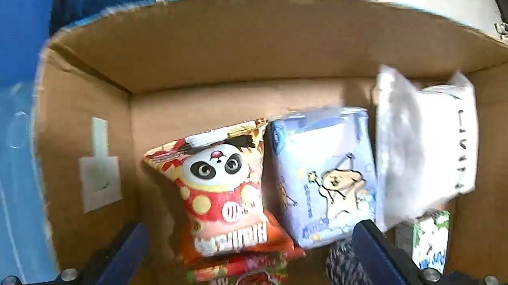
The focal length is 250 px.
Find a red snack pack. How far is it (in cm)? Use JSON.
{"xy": [216, 167], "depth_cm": 14.2}
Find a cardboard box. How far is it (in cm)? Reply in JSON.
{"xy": [168, 70], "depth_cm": 14.5}
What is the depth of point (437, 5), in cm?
101.8
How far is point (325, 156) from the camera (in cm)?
16.2
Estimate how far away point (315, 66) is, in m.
0.166
